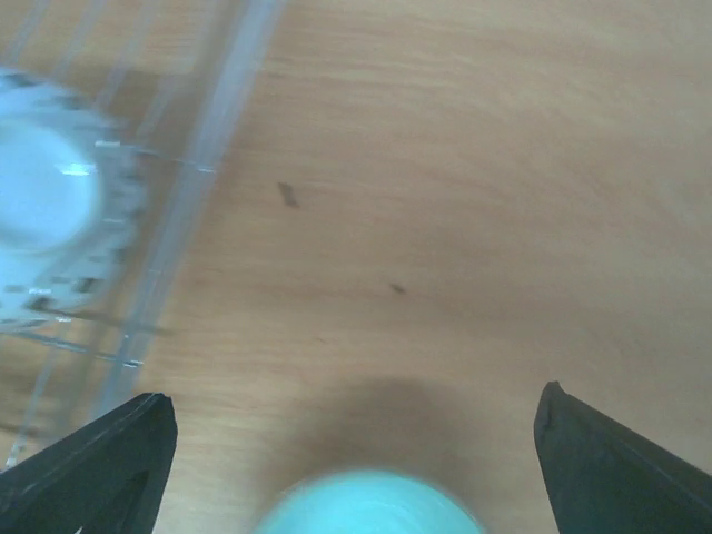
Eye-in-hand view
What's the remaining forward stroke to the dish rack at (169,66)? Answer in a sentence. Along where the gripper points, the separation between its tips and the dish rack is 9.4 inches.
How much should the claw move across and up or down to aim at the dish rack? Answer in a sentence. Depth aside, aligning with the dish rack needs a move of 4.8 inches to the left and 2.6 inches up.
